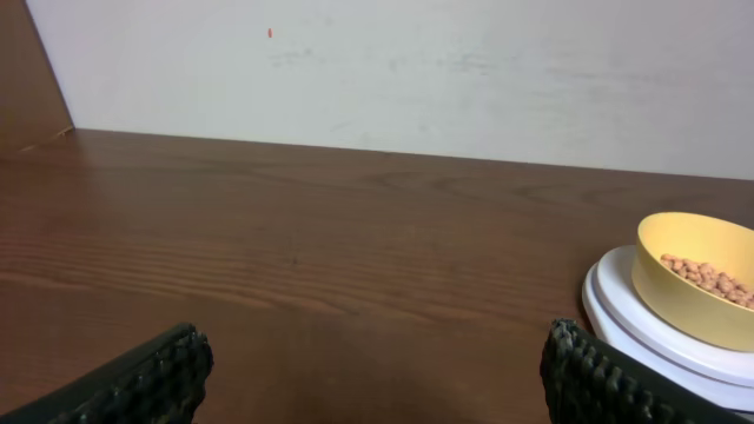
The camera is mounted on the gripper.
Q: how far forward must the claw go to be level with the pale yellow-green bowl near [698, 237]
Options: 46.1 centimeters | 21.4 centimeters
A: 21.4 centimeters
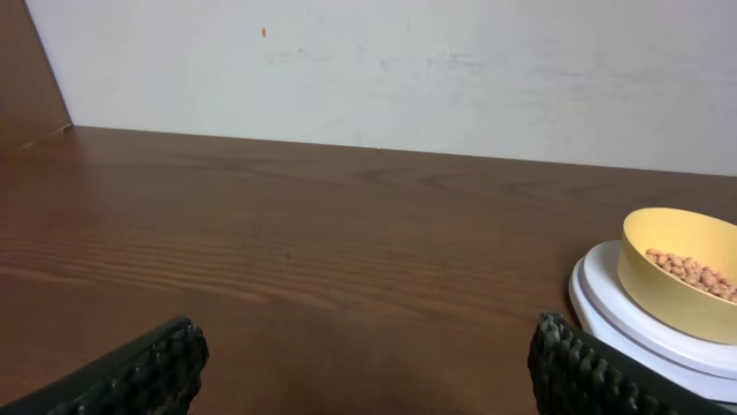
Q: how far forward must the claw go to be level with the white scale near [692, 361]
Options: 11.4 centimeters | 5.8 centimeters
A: 11.4 centimeters
